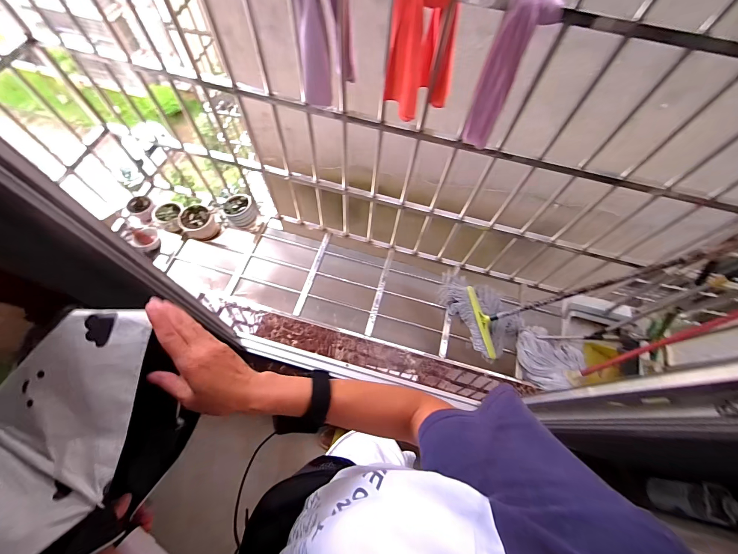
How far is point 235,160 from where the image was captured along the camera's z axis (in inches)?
50.81

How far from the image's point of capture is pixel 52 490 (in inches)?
11.42

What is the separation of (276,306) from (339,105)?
51.30 inches

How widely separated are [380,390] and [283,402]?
11.2cm

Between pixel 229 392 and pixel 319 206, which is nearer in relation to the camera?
pixel 229 392

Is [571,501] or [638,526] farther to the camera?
[571,501]

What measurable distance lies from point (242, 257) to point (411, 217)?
78.8 cm

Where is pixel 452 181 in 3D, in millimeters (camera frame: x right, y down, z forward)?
(286, -325, 1072)

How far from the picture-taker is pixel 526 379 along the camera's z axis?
1295mm

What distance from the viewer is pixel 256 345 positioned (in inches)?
47.21

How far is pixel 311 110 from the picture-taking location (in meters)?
0.955

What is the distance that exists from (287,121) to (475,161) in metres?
0.622

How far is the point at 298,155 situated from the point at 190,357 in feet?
3.251

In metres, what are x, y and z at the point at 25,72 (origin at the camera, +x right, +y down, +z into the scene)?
(-1.147, -0.684, 1.047)

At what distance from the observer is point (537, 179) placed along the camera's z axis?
97.1 cm

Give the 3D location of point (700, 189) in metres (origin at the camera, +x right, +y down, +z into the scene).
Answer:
(0.922, -0.242, 0.875)

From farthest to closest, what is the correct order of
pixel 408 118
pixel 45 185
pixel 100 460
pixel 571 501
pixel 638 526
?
pixel 408 118 > pixel 45 185 > pixel 100 460 > pixel 571 501 > pixel 638 526

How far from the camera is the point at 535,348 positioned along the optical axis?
1289mm

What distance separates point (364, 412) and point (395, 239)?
120.9cm

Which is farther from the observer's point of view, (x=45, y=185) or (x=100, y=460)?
(x=45, y=185)

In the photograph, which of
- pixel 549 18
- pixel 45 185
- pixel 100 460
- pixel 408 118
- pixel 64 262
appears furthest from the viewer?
pixel 64 262

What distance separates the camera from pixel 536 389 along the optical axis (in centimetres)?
123.3

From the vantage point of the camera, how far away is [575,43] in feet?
2.109
